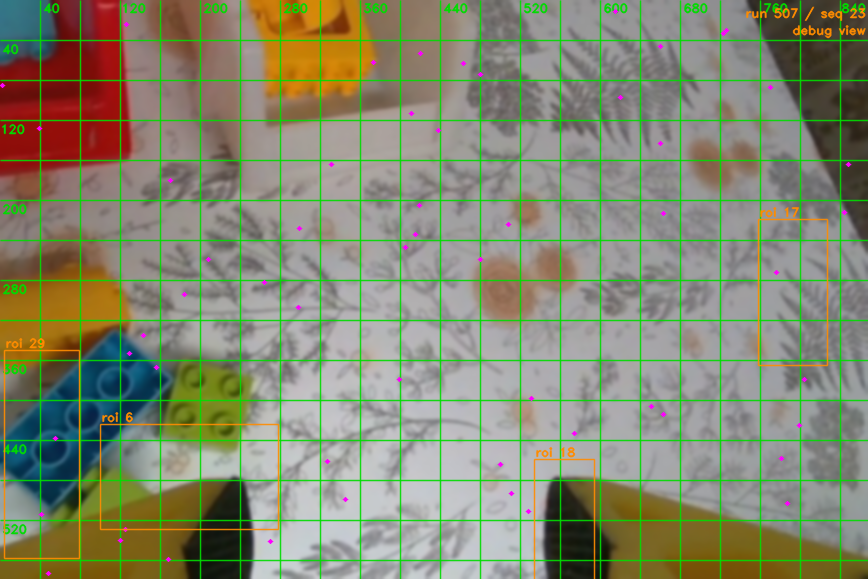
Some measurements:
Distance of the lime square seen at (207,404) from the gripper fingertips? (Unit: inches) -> 8 inches
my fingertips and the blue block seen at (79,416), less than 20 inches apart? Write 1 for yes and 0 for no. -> 1
